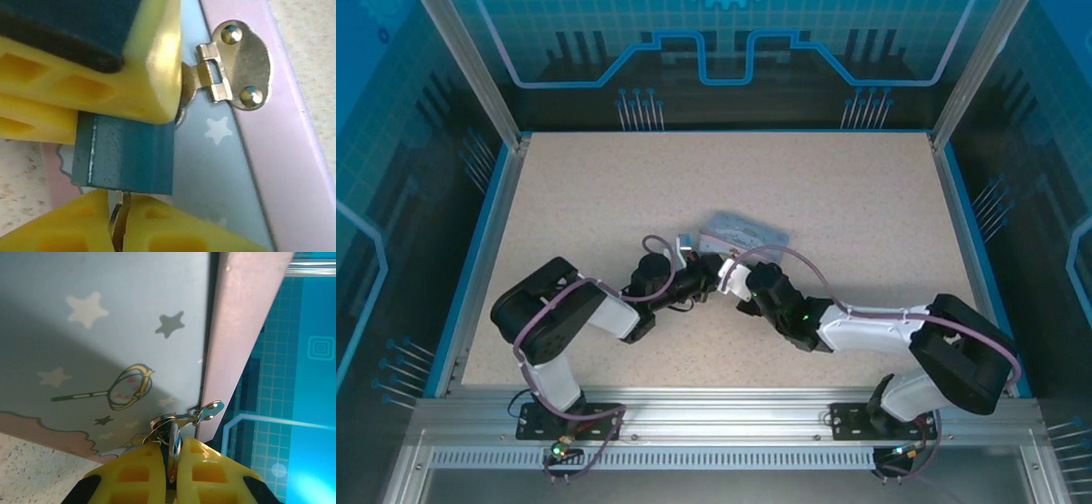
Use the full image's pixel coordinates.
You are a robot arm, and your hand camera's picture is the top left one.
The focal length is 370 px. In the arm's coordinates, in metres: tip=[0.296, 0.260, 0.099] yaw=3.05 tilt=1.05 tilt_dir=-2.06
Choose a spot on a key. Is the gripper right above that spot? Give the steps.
Key: pixel (117, 205)
Going straight down, the gripper lands at: (121, 214)
Offset right in the picture ≈ -0.007 m
Offset up in the picture ≈ 0.000 m
Picture right, in the arm's axes = (cos(yaw), sin(yaw)) = (cos(3.05), sin(3.05)) = (-0.996, 0.091)
Picture up, in the arm's axes = (-sin(yaw), cos(yaw)) = (-0.091, -0.996)
Move = offset right × picture right + offset up × picture up = -0.007 × (-0.996, 0.091) + 0.000 × (-0.091, -0.996) = (0.007, -0.001) m
Target = tip + move = (0.296, 0.260) + (0.007, -0.001) = (0.303, 0.259) m
Distance to move = √(0.007² + (-0.001)²) = 0.007 m
Lined up (within 0.02 m)? 0.007 < 0.02, so yes
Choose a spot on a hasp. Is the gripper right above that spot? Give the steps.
Hasp: pixel (238, 65)
Going straight down, the gripper lands at: (121, 214)
Offset right in the picture ≈ 0.019 m
Offset up in the picture ≈ 0.035 m
Picture right, in the arm's axes = (cos(yaw), sin(yaw)) = (cos(3.05), sin(3.05)) = (-0.996, 0.091)
Picture up, in the arm's axes = (-sin(yaw), cos(yaw)) = (-0.091, -0.996)
Move = offset right × picture right + offset up × picture up = 0.019 × (-0.996, 0.091) + 0.035 × (-0.091, -0.996) = (-0.022, -0.033) m
Target = tip + move = (0.296, 0.260) + (-0.022, -0.033) = (0.274, 0.227) m
Distance to move = √((-0.022)² + (-0.033)²) = 0.040 m
Lined up (within 0.02 m)? 0.040 ≥ 0.02, so no
